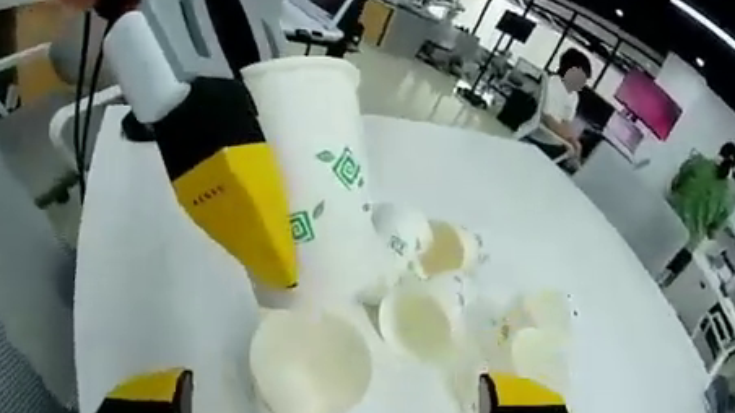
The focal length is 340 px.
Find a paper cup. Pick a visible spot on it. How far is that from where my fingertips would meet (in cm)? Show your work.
Where the fingertips would meet: at (361, 351), depth ~ 12.8 cm
Paper cup: at (304, 95), depth ~ 10.7 cm
Forward = object depth - fingertip depth = 10.7 - 12.8 = -2.1 cm
Right of the fingertips ~ -2.1 cm
Down from the fingertips ~ -9.4 cm
Distance = sqrt(forward**2 + right**2 + down**2) = sqrt((-2.1)**2 + (-2.1)**2 + (-9.4)**2) = 9.9 cm
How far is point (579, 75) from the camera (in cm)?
149.6
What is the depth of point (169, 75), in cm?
7.8
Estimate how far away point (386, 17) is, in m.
4.050
